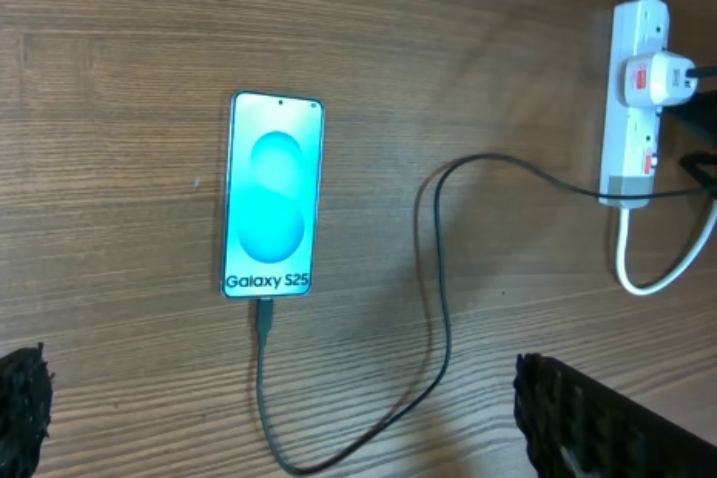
hand lateral shift for the phone at (276, 122) - left by 1.1 cm
camera depth of the phone at (276, 122) - 35.5 cm
